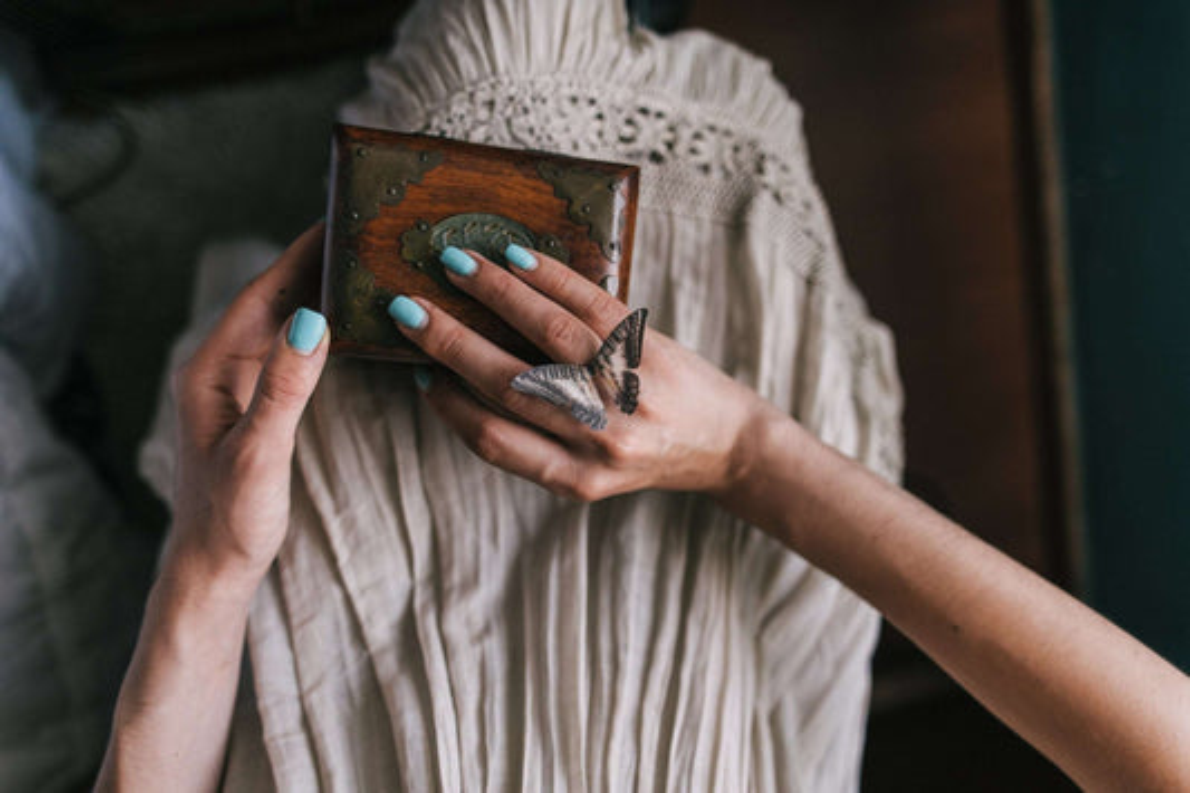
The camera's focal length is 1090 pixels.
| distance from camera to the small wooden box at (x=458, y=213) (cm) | 49 |
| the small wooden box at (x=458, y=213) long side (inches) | 5 |
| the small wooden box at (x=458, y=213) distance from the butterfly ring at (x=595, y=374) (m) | 0.10 |
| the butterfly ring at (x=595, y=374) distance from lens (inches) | 18 |
